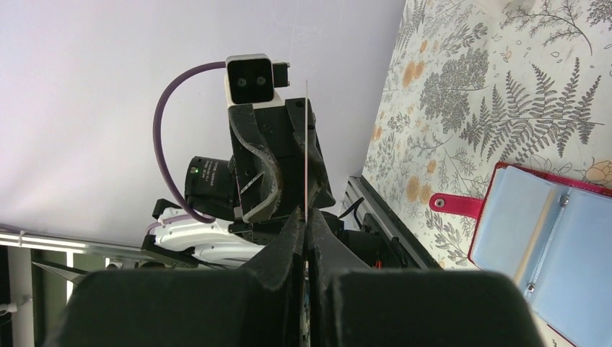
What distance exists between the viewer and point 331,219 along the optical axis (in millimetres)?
509

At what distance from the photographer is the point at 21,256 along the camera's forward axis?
1985mm

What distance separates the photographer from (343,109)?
2.548ft

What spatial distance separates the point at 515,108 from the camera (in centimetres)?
29.3

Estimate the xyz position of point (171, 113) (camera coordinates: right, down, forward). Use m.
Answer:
(-0.326, -0.150, 0.737)

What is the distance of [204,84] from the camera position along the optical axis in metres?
0.726

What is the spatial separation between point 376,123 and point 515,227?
46.0 cm

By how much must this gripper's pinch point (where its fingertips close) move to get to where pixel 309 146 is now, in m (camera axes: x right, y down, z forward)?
(0.001, -0.039, 0.061)

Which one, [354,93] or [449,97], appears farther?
[354,93]

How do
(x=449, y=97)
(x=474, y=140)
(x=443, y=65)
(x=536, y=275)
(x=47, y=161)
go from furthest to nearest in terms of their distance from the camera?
(x=47, y=161) > (x=443, y=65) > (x=449, y=97) > (x=474, y=140) > (x=536, y=275)

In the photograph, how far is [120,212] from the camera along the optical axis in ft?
2.608

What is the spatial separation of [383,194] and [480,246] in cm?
28.9

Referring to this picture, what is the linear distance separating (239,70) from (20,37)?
2.253 feet

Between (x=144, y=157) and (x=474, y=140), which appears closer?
(x=474, y=140)

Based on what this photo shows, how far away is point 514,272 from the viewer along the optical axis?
25.0cm

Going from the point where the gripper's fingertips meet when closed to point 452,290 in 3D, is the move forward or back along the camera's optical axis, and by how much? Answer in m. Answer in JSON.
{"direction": "back", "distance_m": 0.118}

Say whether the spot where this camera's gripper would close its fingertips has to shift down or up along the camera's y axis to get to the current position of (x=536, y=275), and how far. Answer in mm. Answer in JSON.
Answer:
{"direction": "down", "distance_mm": 56}

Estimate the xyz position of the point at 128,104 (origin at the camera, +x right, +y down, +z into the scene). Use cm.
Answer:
(-41.8, -16.8, 71.9)

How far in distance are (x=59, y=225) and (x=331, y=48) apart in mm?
814

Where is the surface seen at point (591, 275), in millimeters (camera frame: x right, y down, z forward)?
(179, 62, 196)

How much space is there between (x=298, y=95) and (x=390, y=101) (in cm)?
23.2

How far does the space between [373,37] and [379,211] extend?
420 millimetres

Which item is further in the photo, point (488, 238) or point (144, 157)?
point (144, 157)

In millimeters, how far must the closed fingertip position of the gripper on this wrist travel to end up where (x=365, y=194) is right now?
543

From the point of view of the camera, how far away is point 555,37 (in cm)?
26.3

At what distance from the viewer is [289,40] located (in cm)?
71.8

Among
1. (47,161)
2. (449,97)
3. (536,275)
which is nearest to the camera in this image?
(536,275)
